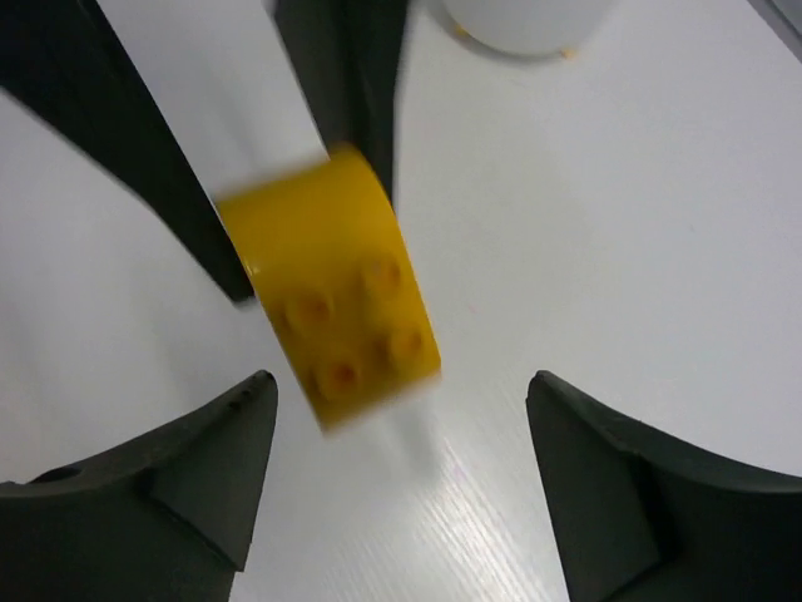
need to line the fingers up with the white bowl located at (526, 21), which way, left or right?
Looks like right.
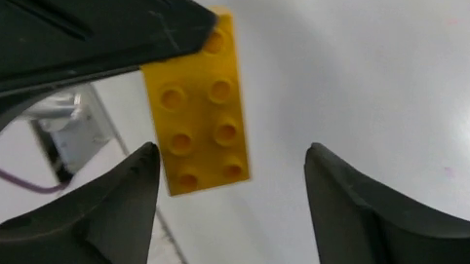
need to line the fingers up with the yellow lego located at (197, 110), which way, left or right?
Looks like left.
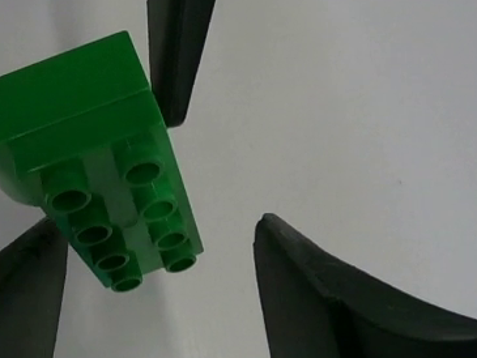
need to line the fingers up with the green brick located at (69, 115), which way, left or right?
Looks like left.
